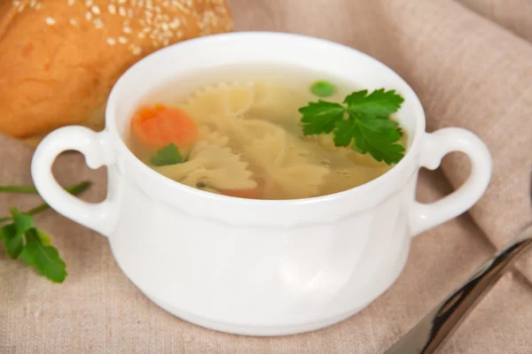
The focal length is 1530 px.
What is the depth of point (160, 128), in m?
0.589
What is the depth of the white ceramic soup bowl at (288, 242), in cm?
55.2
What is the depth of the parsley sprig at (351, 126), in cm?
58.6
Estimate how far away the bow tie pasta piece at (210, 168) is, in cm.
56.6
